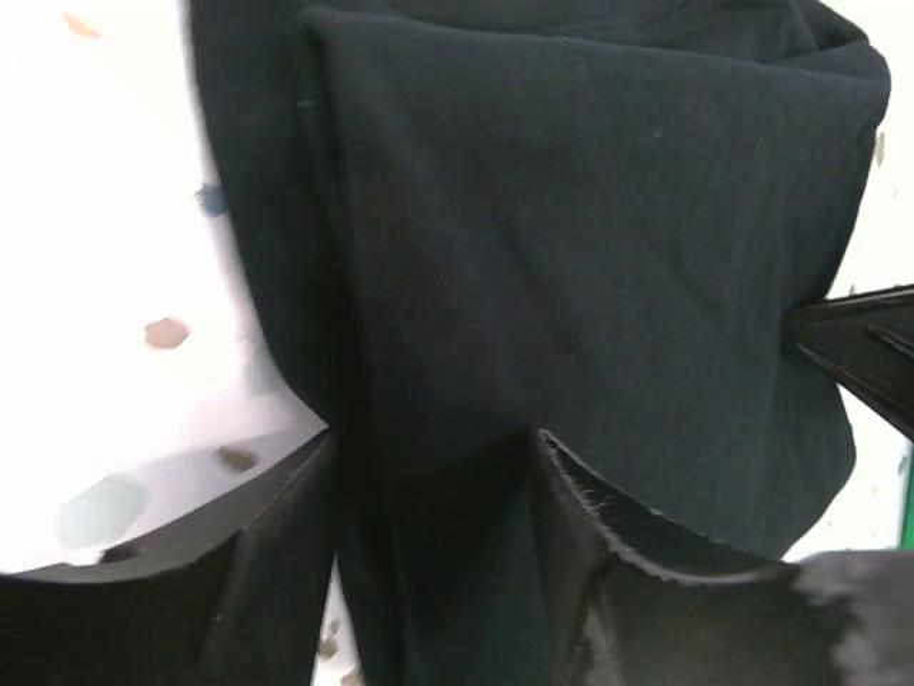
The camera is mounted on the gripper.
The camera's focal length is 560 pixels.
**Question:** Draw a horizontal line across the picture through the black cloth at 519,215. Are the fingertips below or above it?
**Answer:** Below

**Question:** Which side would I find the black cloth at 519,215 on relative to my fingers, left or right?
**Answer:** Right

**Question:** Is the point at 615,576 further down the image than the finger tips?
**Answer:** Yes

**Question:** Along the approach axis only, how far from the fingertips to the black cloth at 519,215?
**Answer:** 4.6 cm

